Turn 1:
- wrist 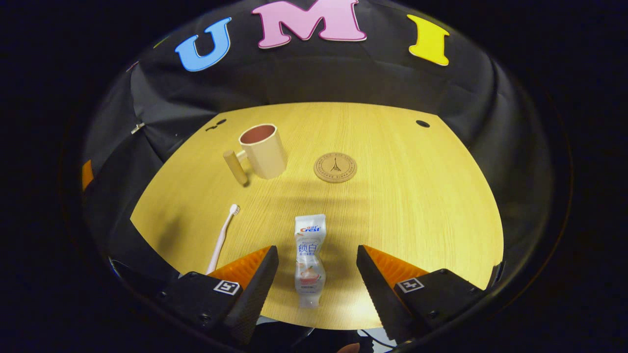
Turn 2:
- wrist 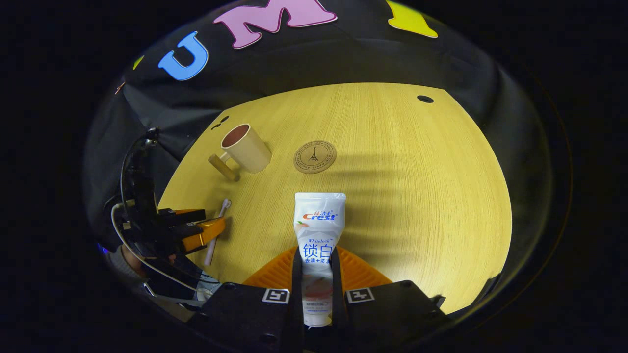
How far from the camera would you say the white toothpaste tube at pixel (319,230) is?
Approx. 12.6 centimetres.
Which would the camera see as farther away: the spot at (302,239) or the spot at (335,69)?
The spot at (335,69).
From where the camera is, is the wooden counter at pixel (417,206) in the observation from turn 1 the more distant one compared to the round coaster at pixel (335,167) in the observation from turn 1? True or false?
False.
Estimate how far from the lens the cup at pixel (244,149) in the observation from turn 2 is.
Approx. 28.7 centimetres.
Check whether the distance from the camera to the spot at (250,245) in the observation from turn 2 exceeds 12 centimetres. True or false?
True.
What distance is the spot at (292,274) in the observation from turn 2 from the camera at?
Approx. 9.2 centimetres.
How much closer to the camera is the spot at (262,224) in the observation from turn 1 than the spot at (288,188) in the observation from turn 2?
4.0 centimetres.
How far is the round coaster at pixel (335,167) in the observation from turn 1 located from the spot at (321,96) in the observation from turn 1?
Approx. 41.3 centimetres.
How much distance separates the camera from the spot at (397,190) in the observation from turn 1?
Approx. 26.8 centimetres.
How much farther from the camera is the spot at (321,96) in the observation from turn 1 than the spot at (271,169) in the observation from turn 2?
21.0 centimetres.
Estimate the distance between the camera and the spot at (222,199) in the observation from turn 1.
Approx. 29.8 centimetres.
